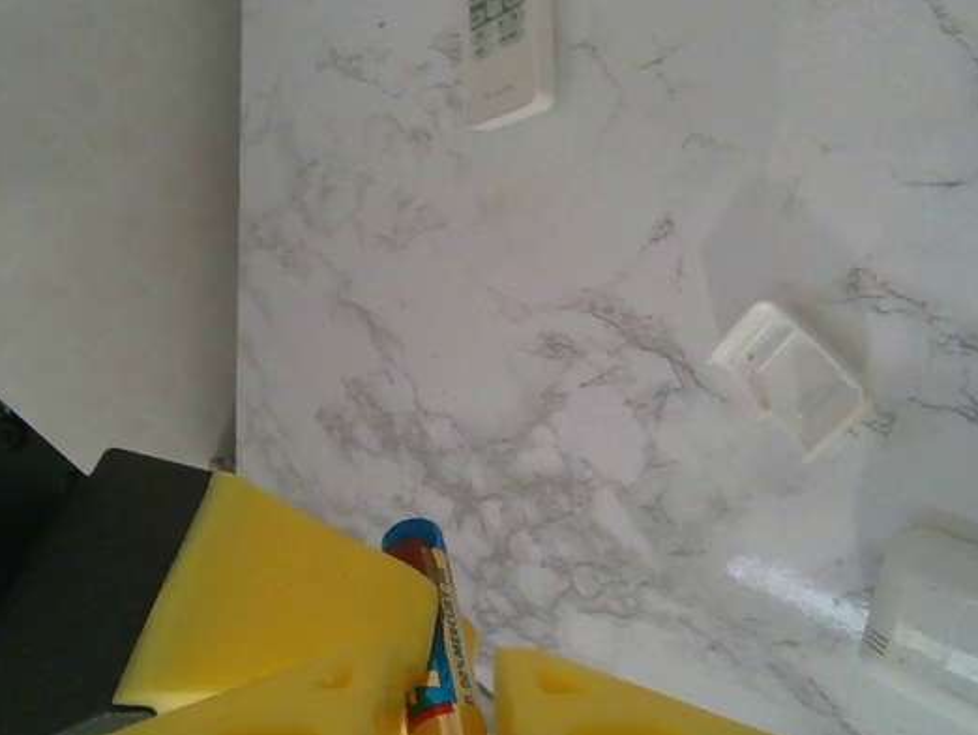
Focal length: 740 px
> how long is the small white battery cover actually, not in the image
approx. 5.7cm
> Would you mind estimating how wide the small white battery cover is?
approx. 3.4cm
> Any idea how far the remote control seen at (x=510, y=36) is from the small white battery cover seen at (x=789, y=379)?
approx. 20.9cm
